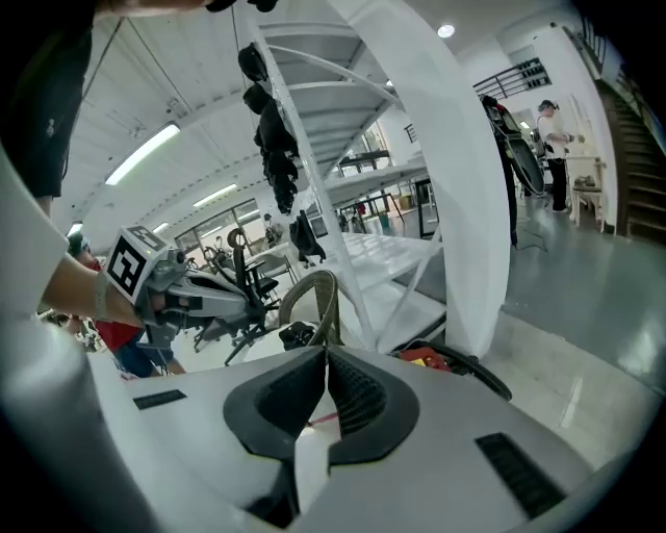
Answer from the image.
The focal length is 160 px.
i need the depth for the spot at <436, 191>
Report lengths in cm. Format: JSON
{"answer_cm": 51.5}

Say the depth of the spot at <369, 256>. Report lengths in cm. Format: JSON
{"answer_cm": 90.4}

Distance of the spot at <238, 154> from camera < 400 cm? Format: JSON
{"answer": true}

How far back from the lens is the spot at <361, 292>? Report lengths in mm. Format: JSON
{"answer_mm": 597}

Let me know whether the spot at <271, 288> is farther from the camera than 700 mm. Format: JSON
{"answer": true}

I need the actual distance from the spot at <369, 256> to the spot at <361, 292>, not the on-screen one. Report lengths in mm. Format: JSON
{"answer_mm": 361}

